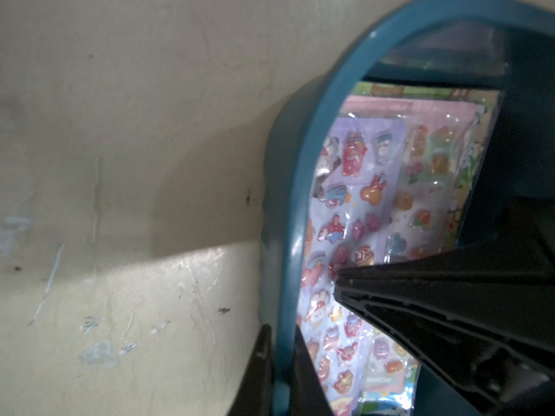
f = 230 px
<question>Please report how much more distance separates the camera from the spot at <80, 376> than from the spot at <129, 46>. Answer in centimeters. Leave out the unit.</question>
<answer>3.7</answer>
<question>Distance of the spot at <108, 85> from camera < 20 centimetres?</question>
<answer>yes</answer>
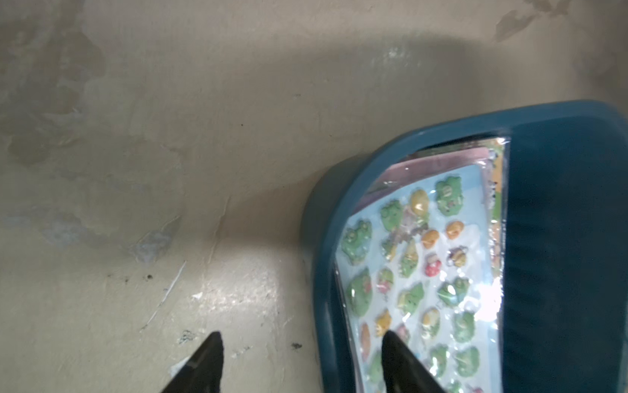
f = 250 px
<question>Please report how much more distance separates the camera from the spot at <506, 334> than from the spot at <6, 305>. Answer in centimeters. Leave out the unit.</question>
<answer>6.8</answer>
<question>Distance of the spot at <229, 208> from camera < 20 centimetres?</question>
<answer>yes</answer>
